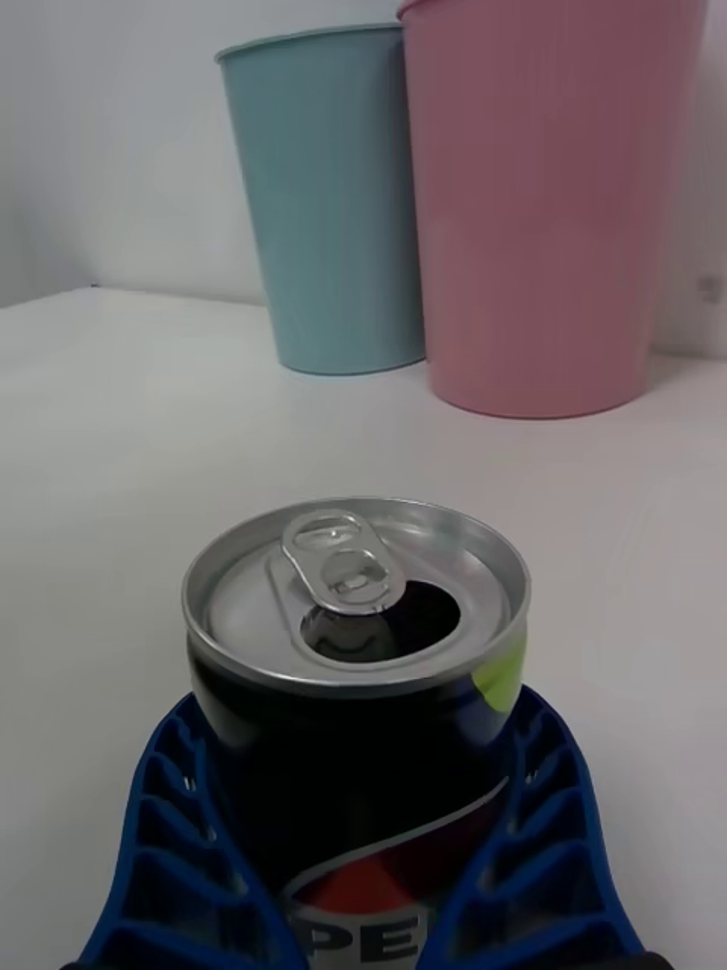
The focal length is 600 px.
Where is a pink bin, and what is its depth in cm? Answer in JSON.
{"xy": [544, 173], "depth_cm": 30.1}
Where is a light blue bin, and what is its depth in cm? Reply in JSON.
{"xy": [324, 146], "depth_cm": 38.7}
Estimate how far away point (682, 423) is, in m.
0.347
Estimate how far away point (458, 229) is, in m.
0.338
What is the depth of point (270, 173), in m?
0.410
